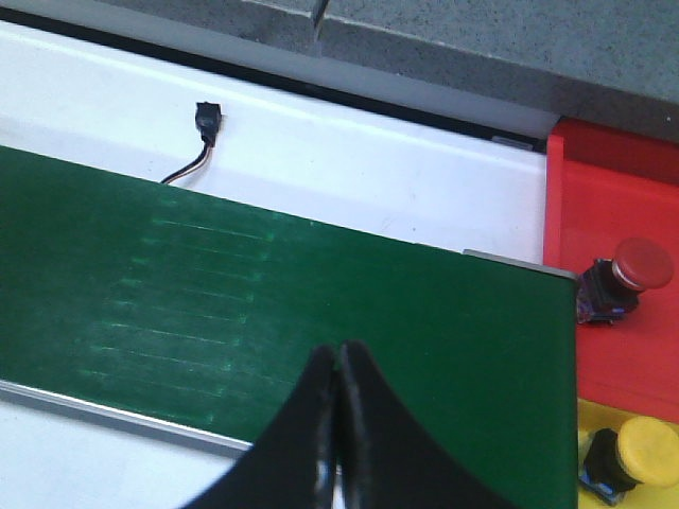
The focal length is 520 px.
far object the green belt at [318, 286] vs the red tray at [604, 179]	The red tray.
the yellow tray at [597, 414] camera distance	349 mm.
the green belt at [318, 286] to the red tray at [604, 179] straight line	308 mm.
shallower of the yellow button at [648, 448] and the red button at [642, 264]	The yellow button.
z offset pixel [27, 28] from pixel [559, 437]	218 mm.
est. distance the yellow tray at [597, 414] to the red button at [642, 264]	103 mm.
estimated depth of pixel [238, 255]	333 mm.
